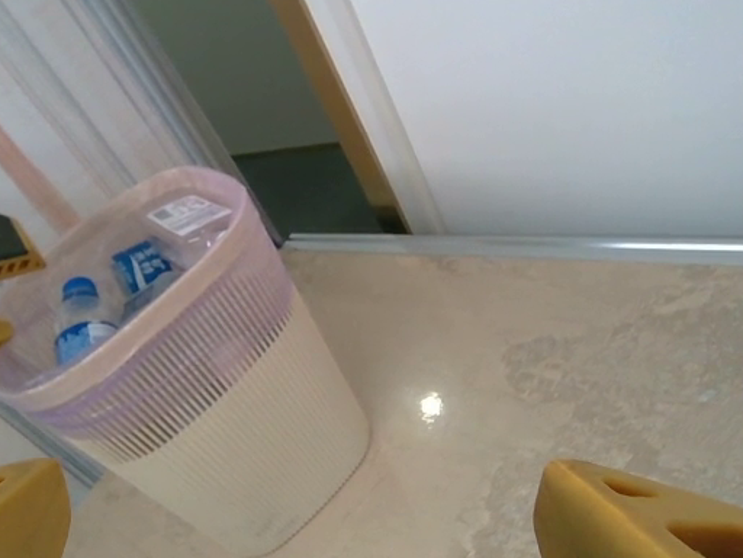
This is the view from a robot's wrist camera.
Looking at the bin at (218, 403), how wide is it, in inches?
Best guess: 8.2 inches.

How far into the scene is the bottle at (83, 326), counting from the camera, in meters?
It's roughly 0.466 meters from the lens.

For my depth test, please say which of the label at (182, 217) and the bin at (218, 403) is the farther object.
Farther: the label

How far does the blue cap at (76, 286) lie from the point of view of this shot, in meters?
Roughly 0.521 meters from the viewpoint.

